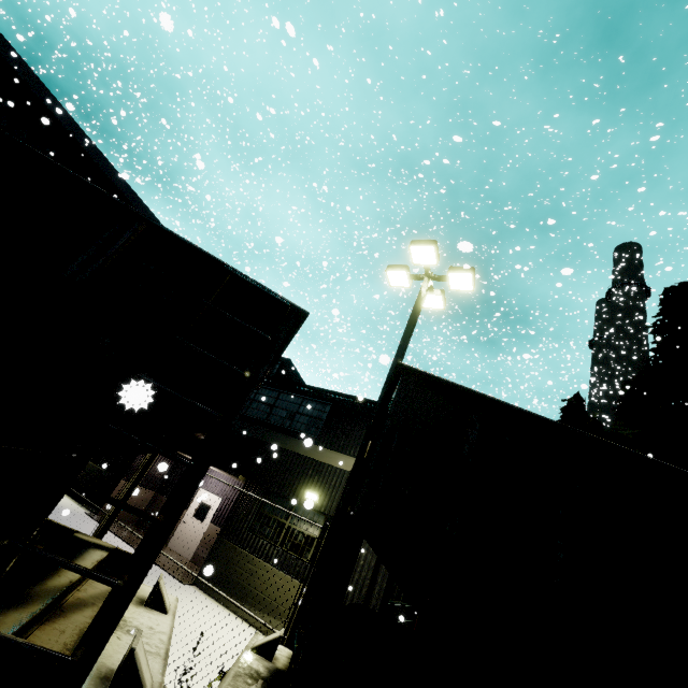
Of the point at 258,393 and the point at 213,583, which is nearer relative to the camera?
the point at 213,583

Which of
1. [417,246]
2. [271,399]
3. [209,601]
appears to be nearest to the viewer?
[417,246]

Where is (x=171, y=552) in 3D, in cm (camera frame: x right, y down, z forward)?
(-703, 848, 1402)

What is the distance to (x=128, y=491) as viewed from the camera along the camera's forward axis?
14.9ft

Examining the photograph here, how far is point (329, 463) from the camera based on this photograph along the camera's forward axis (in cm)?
1227

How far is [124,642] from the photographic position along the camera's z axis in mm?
2857

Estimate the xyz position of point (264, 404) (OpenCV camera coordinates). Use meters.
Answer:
(-3.44, 2.65, 14.98)

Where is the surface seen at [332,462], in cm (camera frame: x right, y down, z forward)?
(-40, 423, 1225)

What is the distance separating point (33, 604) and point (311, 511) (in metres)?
10.2

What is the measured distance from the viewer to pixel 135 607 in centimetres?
356

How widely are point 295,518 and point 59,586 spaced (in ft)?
32.3

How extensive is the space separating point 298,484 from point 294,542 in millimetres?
1786

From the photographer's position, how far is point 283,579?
10.5 meters

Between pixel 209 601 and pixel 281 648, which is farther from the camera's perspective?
pixel 209 601

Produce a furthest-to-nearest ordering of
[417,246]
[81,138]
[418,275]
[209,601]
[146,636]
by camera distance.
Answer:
1. [81,138]
2. [209,601]
3. [418,275]
4. [417,246]
5. [146,636]

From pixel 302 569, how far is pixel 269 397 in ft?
22.3

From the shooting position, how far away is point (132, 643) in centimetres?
238

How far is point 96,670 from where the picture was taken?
2373 mm

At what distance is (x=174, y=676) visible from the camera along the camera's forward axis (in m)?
5.98

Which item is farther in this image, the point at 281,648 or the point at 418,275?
the point at 418,275

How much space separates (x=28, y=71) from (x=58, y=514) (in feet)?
67.5

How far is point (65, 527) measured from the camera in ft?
13.7

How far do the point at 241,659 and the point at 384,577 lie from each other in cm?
739
